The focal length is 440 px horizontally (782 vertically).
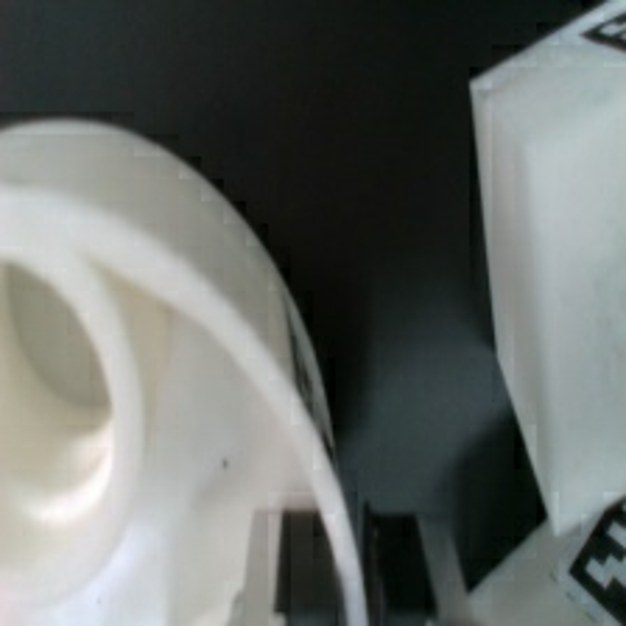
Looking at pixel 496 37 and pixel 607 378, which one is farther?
pixel 496 37

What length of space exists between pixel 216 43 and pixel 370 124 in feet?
0.10

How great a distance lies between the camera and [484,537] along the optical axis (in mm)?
108

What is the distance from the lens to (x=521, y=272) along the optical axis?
0.221ft

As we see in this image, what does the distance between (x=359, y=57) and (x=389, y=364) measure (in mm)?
37

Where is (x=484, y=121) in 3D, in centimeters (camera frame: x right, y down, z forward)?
(3.0, -1.9, 8.0)

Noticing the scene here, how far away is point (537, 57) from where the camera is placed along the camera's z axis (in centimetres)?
8.3

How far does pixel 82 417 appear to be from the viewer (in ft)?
0.33

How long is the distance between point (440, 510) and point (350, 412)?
27mm

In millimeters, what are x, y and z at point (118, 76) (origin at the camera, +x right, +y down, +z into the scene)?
(-35, -23, 79)

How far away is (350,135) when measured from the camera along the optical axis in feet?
0.28

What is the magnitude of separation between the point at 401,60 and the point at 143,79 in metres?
0.05

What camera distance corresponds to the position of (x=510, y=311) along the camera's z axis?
0.257ft

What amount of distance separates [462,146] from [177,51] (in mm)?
56

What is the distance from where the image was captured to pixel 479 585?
0.361ft

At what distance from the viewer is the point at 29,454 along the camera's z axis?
0.317ft

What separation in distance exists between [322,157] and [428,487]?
5.0 centimetres

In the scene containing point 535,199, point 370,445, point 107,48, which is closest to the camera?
point 535,199

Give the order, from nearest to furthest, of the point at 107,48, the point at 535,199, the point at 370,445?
1. the point at 535,199
2. the point at 107,48
3. the point at 370,445

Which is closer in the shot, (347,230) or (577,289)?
(577,289)

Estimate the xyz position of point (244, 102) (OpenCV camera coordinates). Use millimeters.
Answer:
(-14, -22, 83)

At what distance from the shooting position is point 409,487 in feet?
0.34
